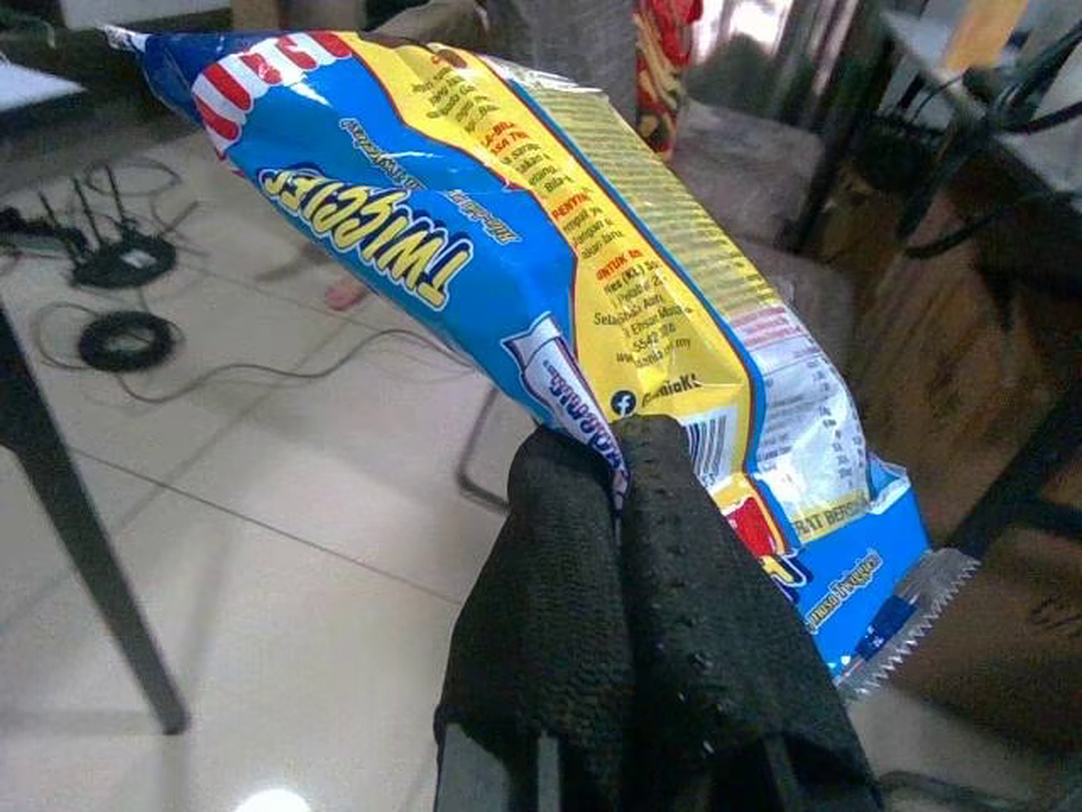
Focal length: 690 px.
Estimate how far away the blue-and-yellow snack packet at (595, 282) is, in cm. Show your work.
Actual span ≈ 14.9 cm
Endpoints: (296, 32), (946, 576)
Apparent span = sqrt((946 - 296)^2 + (576 - 32)^2) = 848 px
Depth = focal length * actual span / apparent span = 690 * 14.9 / 848 = 12.1 cm
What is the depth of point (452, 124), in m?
0.11
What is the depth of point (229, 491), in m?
1.02
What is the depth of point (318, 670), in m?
0.85
